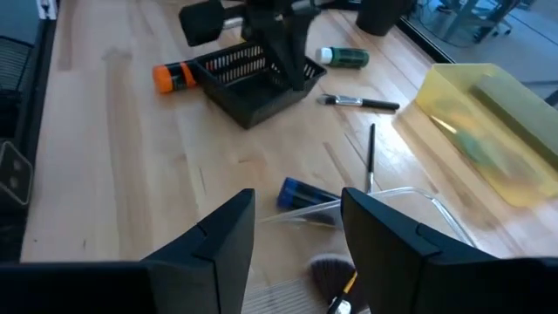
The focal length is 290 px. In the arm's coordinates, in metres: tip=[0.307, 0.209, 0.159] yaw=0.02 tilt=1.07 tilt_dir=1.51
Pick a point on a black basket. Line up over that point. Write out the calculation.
Black basket: at (254, 82)
Where the gripper would land: (257, 308)
Gap right in the image ≈ -0.022 m
Gap up in the image ≈ 0.307 m
Image right, in the arm's axes = (cos(yaw), sin(yaw)) = (cos(0.02), sin(0.02)) = (1.000, 0.020)
Image up, in the arm's axes = (-sin(yaw), cos(yaw)) = (-0.020, 1.000)
Move = gap right * image right + gap up * image up = -0.022 * (1.000, 0.020) + 0.307 * (-0.020, 1.000) = (-0.028, 0.307) m
New position = tip + move = (0.307, 0.209) + (-0.028, 0.307) = (0.279, 0.516) m
Length of the move = sqrt((-0.028)^2 + 0.307^2) = 0.308 m
Lined up before moving (within 0.02 m)? 0.308 >= 0.02, so no
